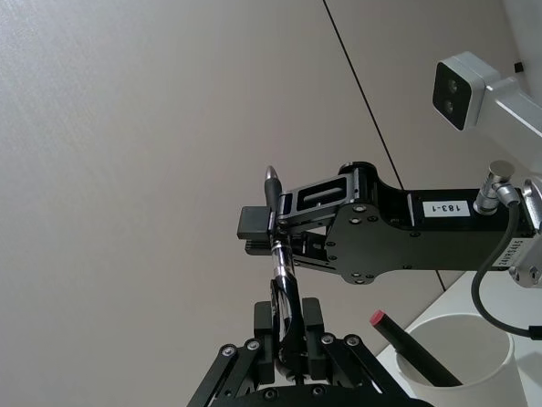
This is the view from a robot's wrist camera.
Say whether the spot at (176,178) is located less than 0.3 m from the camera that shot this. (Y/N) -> N.
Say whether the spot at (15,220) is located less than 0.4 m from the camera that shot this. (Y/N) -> Y.
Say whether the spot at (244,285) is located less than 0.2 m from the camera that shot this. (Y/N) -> N.
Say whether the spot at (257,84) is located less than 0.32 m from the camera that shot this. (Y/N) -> N.
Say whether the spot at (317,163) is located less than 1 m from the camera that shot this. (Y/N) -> Y.
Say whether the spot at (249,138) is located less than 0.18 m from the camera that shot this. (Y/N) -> N.
